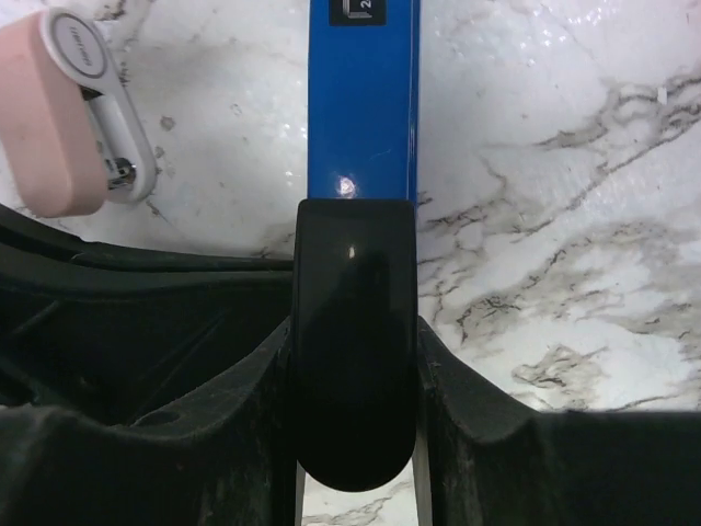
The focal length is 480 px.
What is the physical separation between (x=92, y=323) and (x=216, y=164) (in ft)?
0.247

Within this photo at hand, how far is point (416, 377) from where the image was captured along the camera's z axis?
0.107 m

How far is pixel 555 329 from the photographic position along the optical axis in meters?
0.176

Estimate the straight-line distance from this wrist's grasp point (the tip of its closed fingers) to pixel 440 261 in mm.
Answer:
46

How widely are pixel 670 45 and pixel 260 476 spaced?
0.525ft

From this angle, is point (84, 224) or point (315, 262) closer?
point (315, 262)

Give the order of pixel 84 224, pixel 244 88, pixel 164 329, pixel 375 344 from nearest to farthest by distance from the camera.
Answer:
pixel 375 344 < pixel 164 329 < pixel 244 88 < pixel 84 224

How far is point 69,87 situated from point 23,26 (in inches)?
0.77

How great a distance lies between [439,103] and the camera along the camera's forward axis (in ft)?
0.515

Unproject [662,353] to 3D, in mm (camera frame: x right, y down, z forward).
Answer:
(116, 34, 170)

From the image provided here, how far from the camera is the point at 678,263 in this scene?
15.7cm

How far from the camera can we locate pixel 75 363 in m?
0.136

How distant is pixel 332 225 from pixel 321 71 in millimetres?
39

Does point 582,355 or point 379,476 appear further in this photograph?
point 582,355

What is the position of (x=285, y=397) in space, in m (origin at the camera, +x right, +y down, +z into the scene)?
(-0.014, 0.030, 0.106)

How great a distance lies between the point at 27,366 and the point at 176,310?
0.129ft

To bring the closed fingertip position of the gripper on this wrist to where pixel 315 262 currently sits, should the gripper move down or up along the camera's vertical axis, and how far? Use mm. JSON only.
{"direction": "up", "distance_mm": 20}

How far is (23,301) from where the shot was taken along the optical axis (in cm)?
12.4

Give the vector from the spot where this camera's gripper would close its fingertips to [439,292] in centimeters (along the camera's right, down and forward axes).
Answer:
(3.1, -0.9, 3.2)

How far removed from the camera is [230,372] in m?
0.099

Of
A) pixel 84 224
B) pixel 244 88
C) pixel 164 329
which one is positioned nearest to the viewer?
pixel 164 329

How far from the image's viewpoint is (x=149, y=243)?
203mm

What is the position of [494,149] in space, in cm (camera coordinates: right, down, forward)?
(4.9, -3.8, 15.8)

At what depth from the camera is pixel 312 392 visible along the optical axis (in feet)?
0.350

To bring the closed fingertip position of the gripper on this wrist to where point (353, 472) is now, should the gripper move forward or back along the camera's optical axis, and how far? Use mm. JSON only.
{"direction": "back", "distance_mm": 43}

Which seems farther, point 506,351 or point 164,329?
point 506,351
